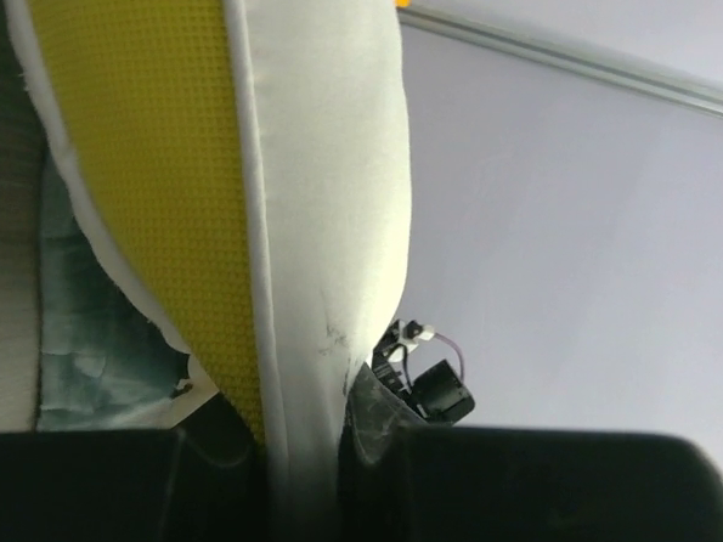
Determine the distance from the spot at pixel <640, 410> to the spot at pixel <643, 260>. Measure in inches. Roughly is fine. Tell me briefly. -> 10 inches or so.
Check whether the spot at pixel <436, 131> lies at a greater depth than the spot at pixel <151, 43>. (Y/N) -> Y
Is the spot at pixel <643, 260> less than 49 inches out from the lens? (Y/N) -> Y
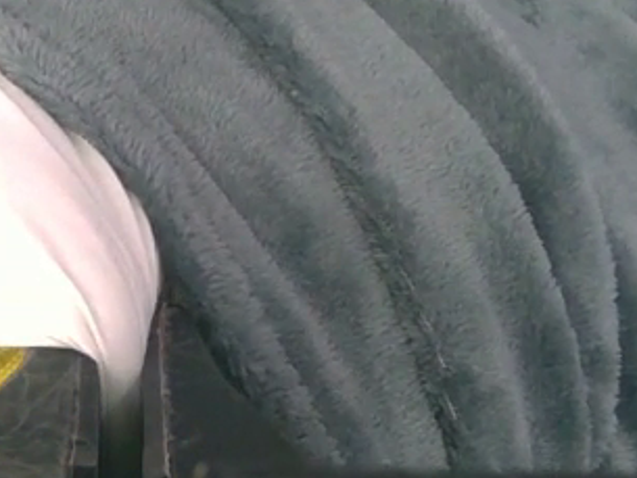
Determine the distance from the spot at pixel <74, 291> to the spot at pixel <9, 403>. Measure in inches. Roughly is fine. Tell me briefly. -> 1 inch or so.
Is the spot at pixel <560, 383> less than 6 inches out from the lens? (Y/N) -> N
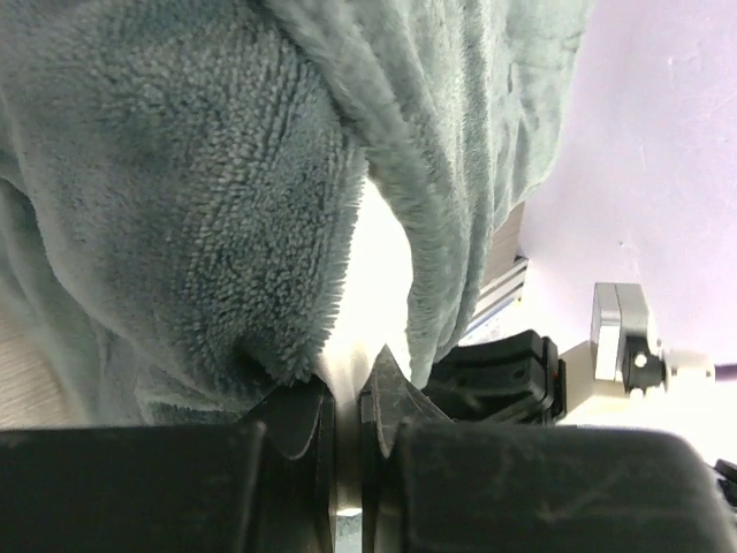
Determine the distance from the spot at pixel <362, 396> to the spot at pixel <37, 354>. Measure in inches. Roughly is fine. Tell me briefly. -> 10 inches or so.
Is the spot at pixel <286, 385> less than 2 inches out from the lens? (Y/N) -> N
